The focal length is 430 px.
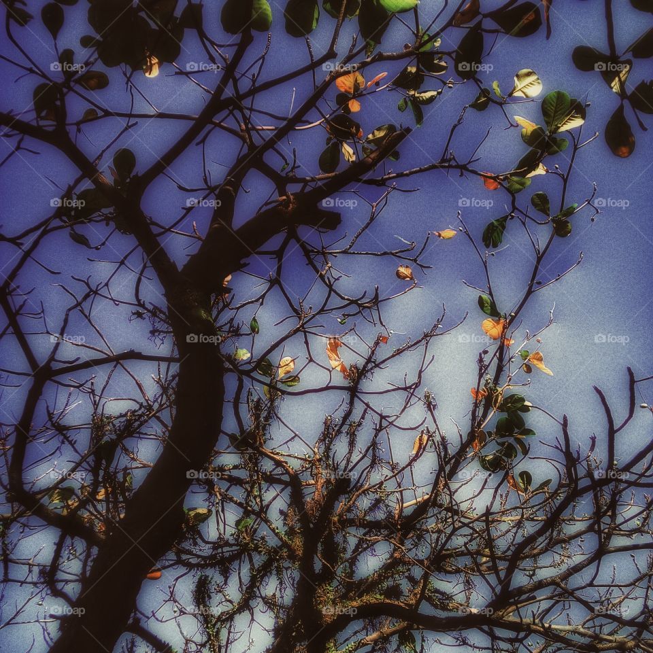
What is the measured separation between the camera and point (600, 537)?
53.8 inches

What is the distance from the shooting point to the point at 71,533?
1.65 m

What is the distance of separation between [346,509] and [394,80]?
219 centimetres

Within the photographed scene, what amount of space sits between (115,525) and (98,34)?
179cm

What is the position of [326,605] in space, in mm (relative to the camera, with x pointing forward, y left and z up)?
(2344, -2, -1534)

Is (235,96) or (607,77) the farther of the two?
(235,96)

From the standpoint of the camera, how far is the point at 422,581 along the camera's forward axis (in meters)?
1.78

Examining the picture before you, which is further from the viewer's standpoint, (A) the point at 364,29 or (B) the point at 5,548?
(B) the point at 5,548

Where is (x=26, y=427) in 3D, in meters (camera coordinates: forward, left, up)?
(1.79, 1.26, -0.42)

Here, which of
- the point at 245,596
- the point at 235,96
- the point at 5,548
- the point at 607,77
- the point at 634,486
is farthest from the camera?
the point at 245,596

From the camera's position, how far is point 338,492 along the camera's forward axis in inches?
87.2

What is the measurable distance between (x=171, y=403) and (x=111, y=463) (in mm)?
378

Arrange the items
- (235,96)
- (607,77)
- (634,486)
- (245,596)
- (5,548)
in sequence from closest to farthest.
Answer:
(634,486) → (607,77) → (235,96) → (5,548) → (245,596)

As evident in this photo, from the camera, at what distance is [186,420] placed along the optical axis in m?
1.49

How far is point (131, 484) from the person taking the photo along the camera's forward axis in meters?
2.40

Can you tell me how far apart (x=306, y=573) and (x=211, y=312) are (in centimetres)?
151

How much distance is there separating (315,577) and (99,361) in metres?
1.60

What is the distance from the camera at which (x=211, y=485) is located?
2193 mm

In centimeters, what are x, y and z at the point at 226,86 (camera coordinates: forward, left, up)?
(167, 39, 94)

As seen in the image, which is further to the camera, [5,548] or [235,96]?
[5,548]

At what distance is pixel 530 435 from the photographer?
217cm

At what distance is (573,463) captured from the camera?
115 cm

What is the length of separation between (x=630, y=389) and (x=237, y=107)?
5.49 feet
